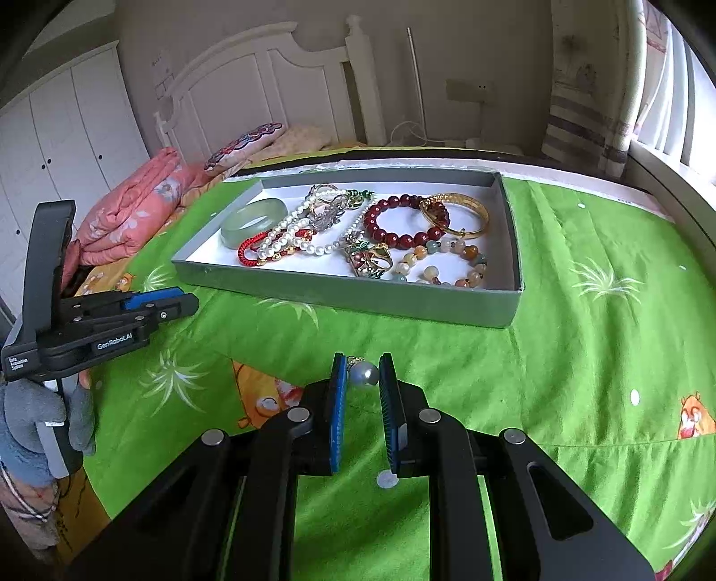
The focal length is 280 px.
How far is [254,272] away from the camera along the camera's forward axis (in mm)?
183

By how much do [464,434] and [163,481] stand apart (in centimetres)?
8.5

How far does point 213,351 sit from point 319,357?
83 millimetres

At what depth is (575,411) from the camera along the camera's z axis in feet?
0.33

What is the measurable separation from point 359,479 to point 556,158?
81.0 centimetres

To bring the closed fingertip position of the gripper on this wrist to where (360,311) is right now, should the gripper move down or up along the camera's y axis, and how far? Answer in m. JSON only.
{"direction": "up", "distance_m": 0.026}

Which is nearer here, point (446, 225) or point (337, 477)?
point (337, 477)

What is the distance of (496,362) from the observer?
13.5 cm

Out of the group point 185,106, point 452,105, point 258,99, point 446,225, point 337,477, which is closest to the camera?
point 337,477

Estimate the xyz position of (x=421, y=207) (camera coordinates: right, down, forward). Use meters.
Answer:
(0.053, -0.077, 0.227)

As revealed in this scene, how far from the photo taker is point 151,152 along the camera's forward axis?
1.50 metres

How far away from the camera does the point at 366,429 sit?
124mm

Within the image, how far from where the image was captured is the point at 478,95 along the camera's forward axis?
0.73m

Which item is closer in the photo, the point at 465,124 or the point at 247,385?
the point at 247,385

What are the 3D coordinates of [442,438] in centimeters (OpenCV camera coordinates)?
(2.3, 4.0, 6.8)

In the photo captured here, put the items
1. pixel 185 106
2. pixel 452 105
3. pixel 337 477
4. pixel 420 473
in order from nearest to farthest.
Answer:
1. pixel 420 473
2. pixel 337 477
3. pixel 452 105
4. pixel 185 106

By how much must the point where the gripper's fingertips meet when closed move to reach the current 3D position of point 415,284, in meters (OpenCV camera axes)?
(0.028, -0.042, 0.014)

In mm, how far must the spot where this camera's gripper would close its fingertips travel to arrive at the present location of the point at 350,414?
25

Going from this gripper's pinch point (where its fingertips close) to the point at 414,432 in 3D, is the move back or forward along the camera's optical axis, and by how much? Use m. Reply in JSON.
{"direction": "back", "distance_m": 0.053}

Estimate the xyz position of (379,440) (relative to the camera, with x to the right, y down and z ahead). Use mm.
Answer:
(9, 69, 119)

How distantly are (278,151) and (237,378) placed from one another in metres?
0.94

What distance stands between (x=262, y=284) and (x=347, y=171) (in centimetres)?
17.3

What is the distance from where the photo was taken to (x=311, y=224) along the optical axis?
25.0 centimetres

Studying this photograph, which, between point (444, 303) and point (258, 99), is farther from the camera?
point (258, 99)

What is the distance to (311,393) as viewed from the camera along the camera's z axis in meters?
0.09

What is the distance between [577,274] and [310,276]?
196mm

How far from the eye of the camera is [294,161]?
46.7 centimetres
